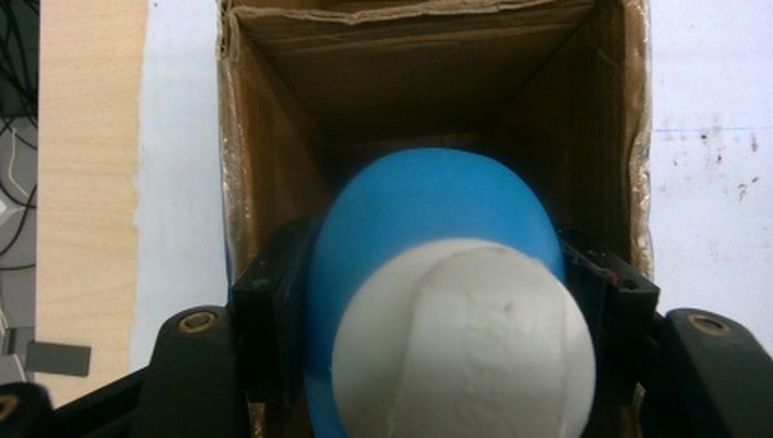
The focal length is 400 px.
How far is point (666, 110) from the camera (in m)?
0.254
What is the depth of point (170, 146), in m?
0.263
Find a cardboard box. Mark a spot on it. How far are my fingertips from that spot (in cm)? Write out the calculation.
Where the fingertips would meet: at (420, 245), depth ≈ 11.4 cm
Cardboard box: at (361, 79), depth ≈ 13.8 cm
Ahead = object depth − fingertip depth = 13.8 − 11.4 = 2.4 cm
Right of the fingertips ≈ -1.8 cm
Down from the fingertips ≈ -5.6 cm
Distance = √(ahead² + right² + down²) = √(2.4² + (-1.8)² + (-5.6)²) = 6.4 cm
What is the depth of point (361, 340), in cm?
6.0
